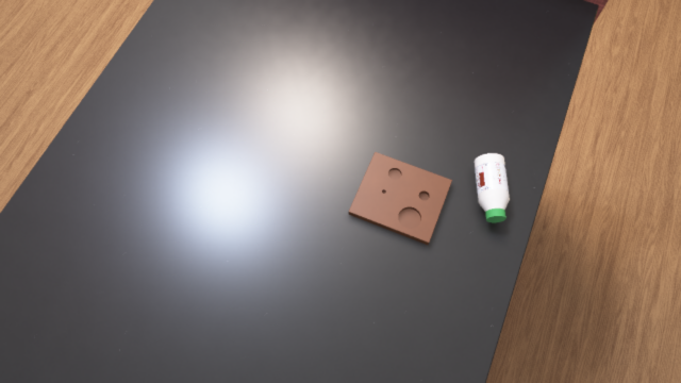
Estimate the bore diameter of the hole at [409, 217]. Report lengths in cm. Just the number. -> 3.7
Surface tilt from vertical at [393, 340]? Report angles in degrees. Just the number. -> 90
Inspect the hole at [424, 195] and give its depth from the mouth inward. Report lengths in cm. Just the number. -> 0.8
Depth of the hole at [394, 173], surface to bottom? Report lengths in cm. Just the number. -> 0.6
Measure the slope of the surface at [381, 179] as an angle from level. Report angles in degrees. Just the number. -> 0
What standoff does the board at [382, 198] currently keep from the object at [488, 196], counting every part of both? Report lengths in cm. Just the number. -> 3.8
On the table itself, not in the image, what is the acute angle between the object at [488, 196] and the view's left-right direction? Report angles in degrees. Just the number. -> 90
